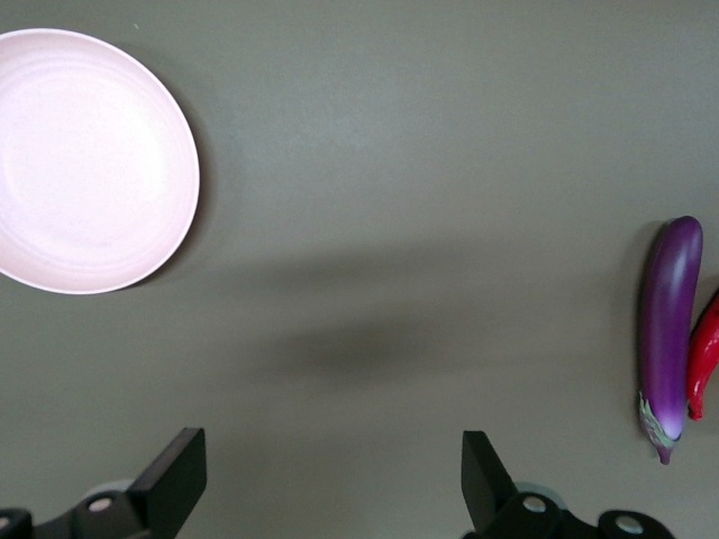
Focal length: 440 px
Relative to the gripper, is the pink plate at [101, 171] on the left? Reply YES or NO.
YES

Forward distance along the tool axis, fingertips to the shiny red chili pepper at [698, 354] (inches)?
10.1 inches

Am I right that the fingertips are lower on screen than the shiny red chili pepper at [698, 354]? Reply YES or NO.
YES

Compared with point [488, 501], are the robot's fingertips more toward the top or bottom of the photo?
Top

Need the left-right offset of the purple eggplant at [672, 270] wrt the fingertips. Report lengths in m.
Right: 0.285 metres

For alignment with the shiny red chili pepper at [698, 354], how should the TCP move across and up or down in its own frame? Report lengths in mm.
Right: 338 millimetres; down: 39 millimetres

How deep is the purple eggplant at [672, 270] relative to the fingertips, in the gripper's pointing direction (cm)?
22.5 centimetres

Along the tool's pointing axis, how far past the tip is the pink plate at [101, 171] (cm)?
19.7 centimetres

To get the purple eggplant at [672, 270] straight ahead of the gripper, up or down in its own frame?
Up

